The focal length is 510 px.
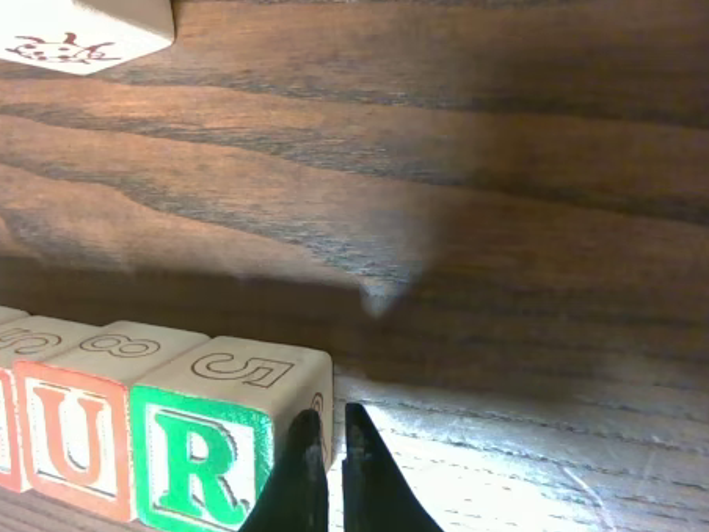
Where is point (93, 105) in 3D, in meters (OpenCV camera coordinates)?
(-0.064, -0.039, 0.119)

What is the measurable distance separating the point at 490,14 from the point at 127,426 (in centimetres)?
9.9

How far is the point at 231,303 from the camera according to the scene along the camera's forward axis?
11.6 centimetres

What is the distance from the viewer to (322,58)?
0.100m

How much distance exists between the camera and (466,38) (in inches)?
3.62

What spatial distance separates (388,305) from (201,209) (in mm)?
48

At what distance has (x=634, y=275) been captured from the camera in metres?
0.091

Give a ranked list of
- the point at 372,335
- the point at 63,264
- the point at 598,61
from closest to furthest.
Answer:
the point at 598,61 → the point at 372,335 → the point at 63,264

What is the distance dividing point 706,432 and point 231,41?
11.6cm

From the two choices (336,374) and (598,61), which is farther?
(336,374)

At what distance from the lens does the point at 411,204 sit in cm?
10.0

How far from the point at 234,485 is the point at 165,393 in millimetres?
20

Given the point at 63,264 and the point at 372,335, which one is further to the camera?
the point at 63,264

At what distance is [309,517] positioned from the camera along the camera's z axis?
0.201 ft

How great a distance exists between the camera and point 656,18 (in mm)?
83

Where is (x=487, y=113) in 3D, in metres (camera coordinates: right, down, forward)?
(0.024, -0.027, 0.093)

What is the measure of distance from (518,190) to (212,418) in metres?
0.067

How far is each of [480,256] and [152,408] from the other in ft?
0.219

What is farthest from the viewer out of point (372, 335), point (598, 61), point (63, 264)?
point (63, 264)

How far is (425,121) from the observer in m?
0.096

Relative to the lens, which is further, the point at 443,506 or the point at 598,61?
the point at 443,506

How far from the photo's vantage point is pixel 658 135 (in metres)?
0.086

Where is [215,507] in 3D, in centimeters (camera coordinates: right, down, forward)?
(-2.5, 4.3, 8.9)
